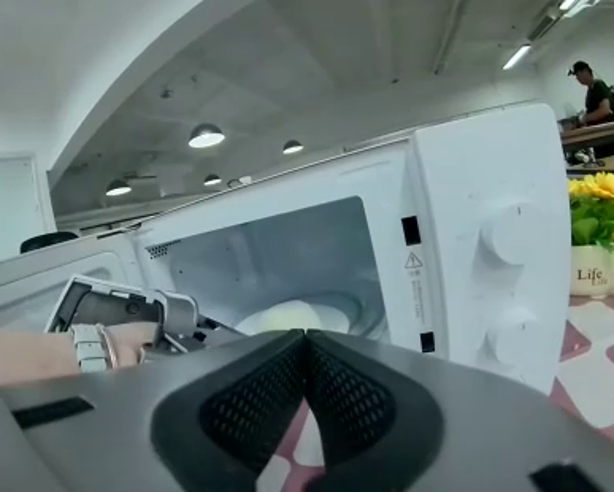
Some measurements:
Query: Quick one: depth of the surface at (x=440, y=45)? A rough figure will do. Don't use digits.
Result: Two hundred ninety-seven centimetres
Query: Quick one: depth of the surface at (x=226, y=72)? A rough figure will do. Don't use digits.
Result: Two hundred eighty centimetres
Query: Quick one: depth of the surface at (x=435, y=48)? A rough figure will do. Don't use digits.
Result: Three hundred five centimetres
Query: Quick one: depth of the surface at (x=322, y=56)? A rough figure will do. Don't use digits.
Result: Three hundred one centimetres
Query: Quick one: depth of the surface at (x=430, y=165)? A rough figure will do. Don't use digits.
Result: Thirteen centimetres
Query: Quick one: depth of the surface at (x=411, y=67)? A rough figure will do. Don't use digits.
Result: Three hundred sixty-four centimetres
